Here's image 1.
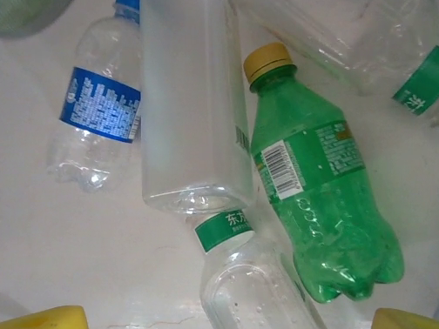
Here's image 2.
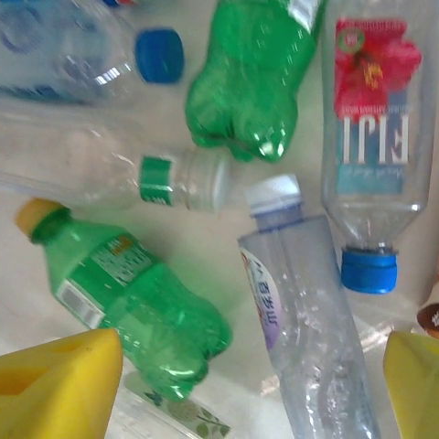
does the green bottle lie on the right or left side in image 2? left
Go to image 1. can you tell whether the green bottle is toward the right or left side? right
